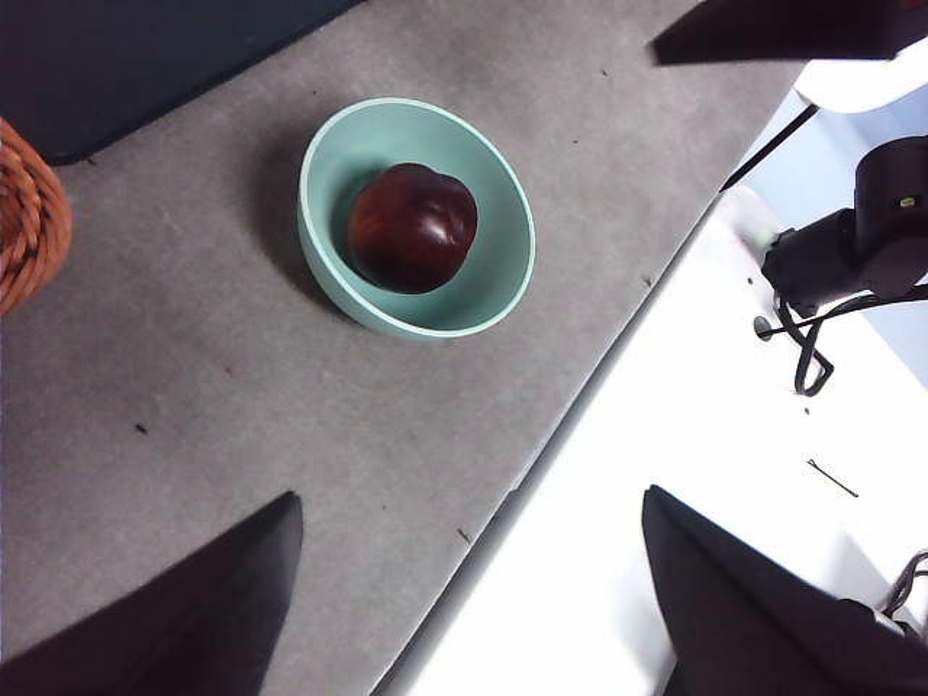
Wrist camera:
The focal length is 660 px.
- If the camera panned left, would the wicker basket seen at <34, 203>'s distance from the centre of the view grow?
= no
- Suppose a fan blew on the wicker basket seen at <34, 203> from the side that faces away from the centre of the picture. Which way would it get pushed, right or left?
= right
